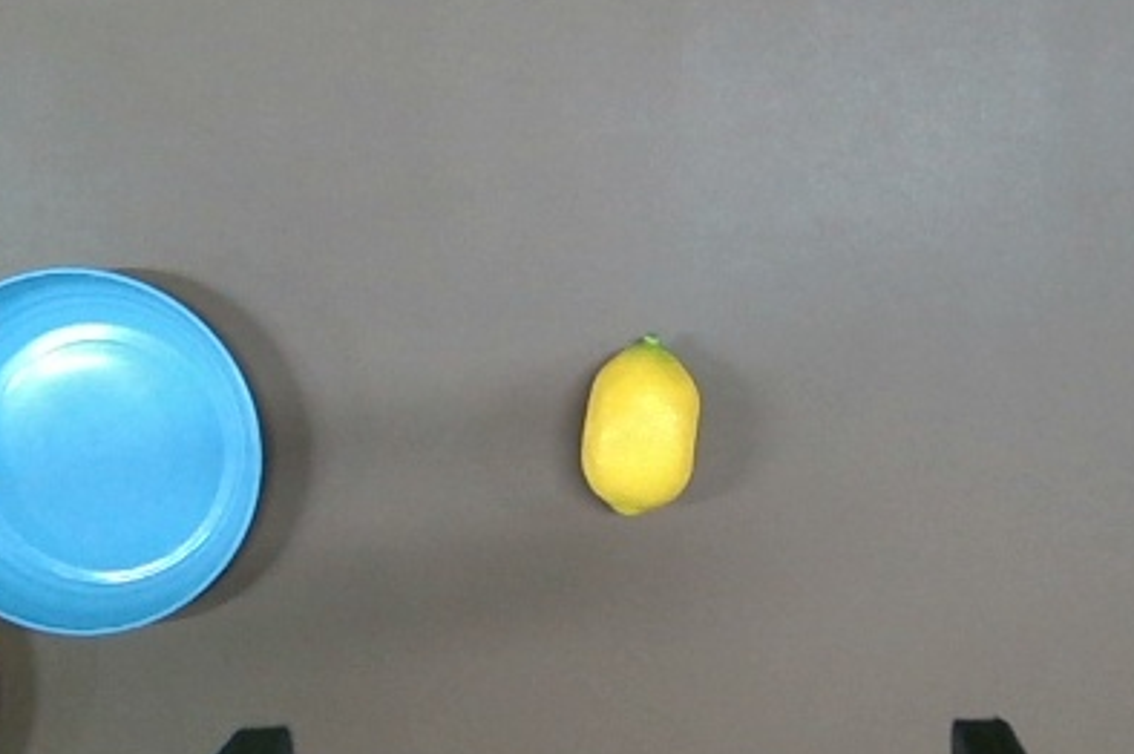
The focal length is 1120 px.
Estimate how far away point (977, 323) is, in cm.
60.5
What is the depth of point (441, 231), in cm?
60.1
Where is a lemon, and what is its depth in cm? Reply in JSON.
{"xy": [646, 398], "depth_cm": 54.7}
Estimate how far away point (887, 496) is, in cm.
61.1
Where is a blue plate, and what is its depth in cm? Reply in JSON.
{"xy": [76, 456], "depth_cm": 59.9}
